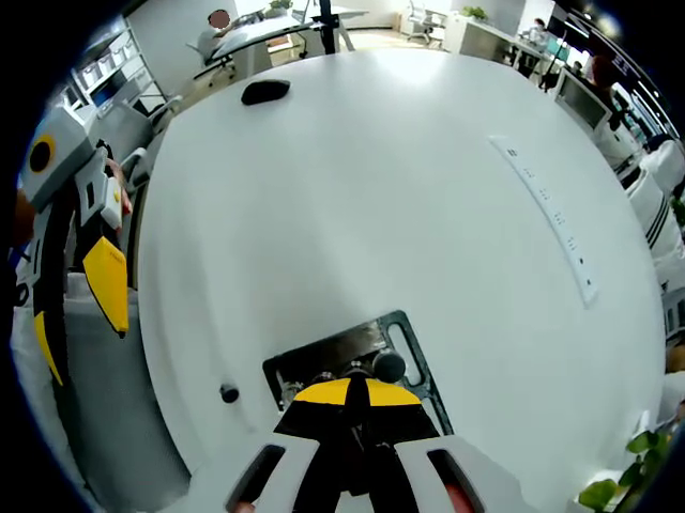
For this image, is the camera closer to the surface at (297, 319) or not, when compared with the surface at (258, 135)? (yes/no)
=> yes
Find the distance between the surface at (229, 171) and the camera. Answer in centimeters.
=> approximately 25.4cm
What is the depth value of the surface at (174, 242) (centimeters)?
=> approximately 22.7cm
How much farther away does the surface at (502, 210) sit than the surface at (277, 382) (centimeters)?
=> approximately 5.0cm
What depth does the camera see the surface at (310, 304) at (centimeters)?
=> approximately 20.3cm
